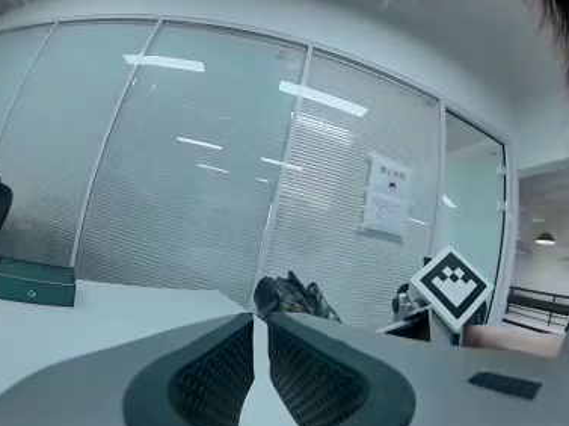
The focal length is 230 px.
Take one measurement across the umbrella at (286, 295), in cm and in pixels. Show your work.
Physical span ≈ 7.7 cm
Endpoints: (254, 295), (323, 297)
Span in pixels = √((323 - 254)² + (297 - 295)²) = 69 px
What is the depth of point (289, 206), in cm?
124.1
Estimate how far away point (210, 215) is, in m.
1.211
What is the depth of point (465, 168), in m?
1.385
